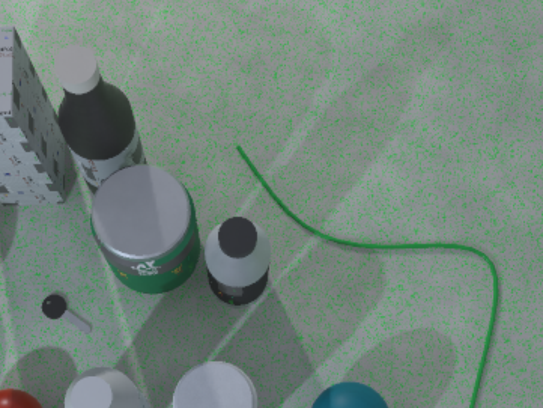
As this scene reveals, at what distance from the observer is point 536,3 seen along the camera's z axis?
964mm

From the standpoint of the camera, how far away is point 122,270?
78.4cm

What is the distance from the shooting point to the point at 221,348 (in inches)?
33.45

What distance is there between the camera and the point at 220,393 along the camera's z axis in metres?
0.729

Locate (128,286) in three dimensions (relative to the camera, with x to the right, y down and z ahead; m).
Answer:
(-0.130, 0.075, 0.852)

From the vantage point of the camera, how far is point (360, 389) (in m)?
0.786

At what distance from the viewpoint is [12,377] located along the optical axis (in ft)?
2.742

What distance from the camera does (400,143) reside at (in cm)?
91.4

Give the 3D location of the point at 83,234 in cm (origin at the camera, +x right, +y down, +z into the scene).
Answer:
(-17.5, 2.8, 87.8)

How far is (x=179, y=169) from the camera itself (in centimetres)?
90.0

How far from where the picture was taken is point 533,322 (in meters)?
0.866
